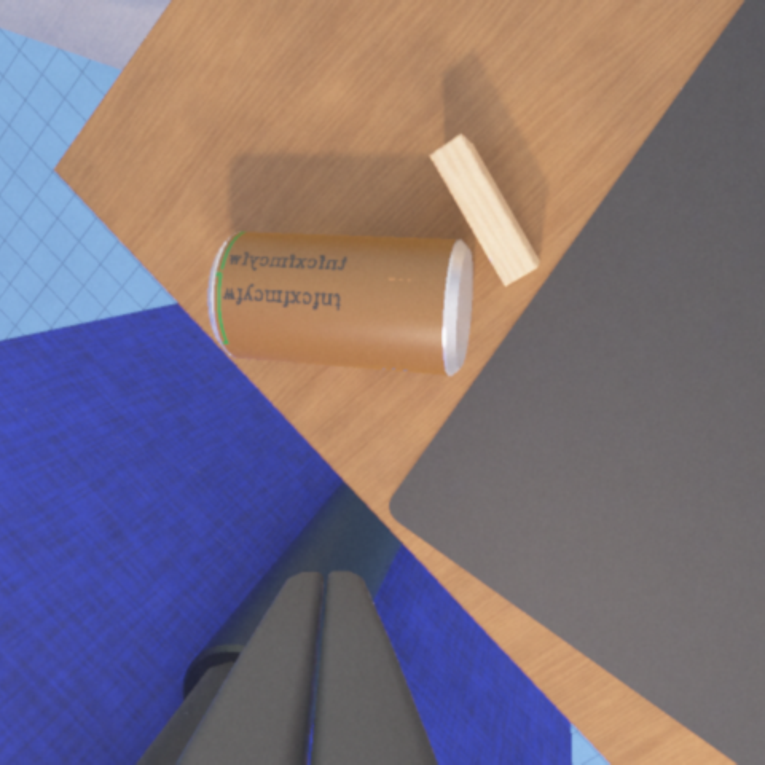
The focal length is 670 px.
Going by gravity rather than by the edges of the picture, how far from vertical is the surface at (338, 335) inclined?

Around 68 degrees.

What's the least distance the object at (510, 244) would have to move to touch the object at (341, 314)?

Around 0.7 centimeters.

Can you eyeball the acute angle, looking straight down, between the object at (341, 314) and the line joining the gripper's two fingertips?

Around 3 degrees.

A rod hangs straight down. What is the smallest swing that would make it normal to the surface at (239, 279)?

Around 20 degrees.

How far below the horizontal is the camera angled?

Around 70 degrees.

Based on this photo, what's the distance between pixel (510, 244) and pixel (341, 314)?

Around 8.3 centimeters.

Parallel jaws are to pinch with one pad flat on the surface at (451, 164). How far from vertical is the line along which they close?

Around 0 degrees.

